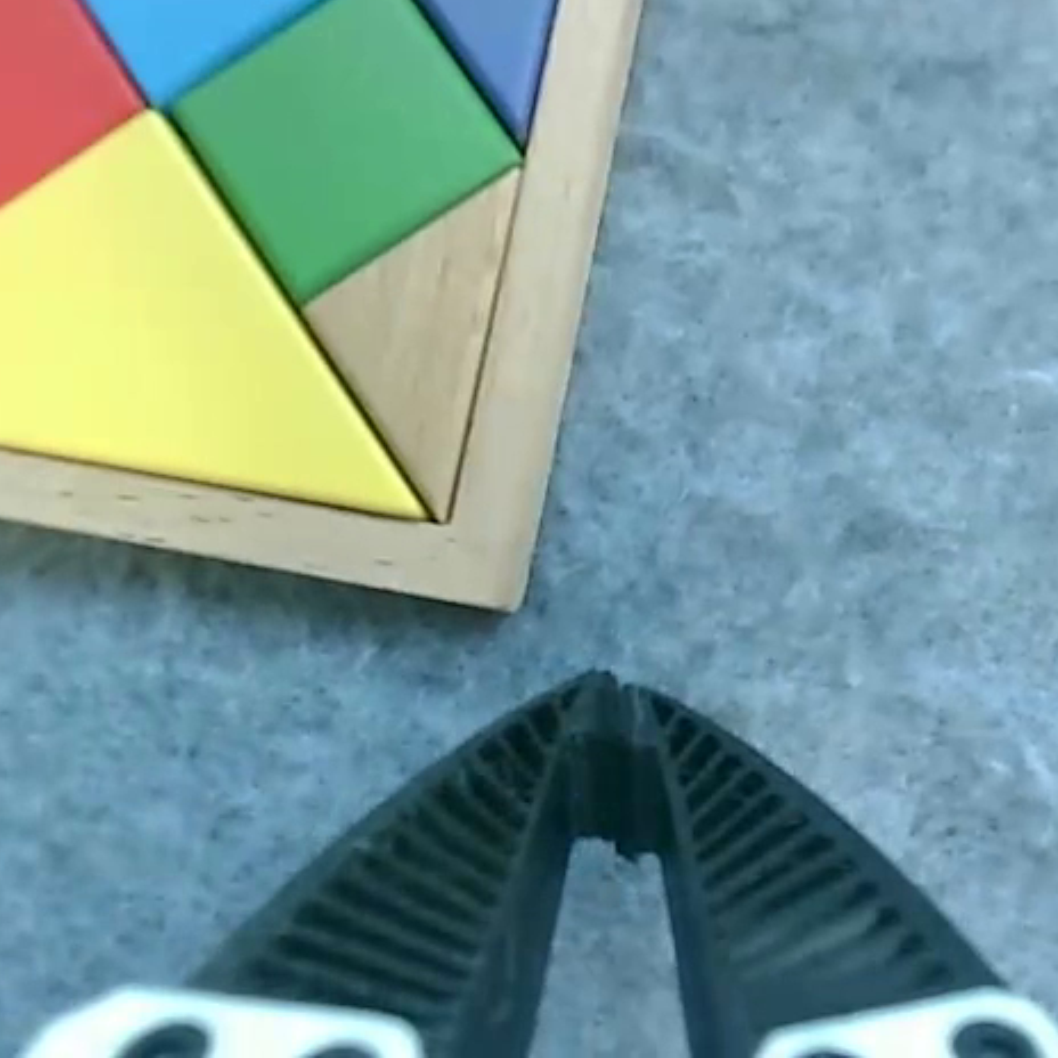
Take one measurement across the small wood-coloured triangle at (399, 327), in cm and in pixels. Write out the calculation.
True size ≈ 2.3 cm
Edges: (306, 308), (483, 345)
Size in pixels = √((483 − 306)² + (345 − 308)²) = 181 px
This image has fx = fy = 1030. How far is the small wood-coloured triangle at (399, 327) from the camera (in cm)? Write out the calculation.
Depth = focal length × true size ÷ size in pixels = 1030 × 2.3 ÷ 181 = 13.1 cm
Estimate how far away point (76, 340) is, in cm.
13.5
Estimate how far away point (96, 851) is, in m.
0.14
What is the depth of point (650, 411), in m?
0.14
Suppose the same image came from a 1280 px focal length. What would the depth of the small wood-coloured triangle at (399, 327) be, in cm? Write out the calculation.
Depth = focal length × true size ÷ size in pixels = 1280 × 2.3 ÷ 181 = 16.3 cm
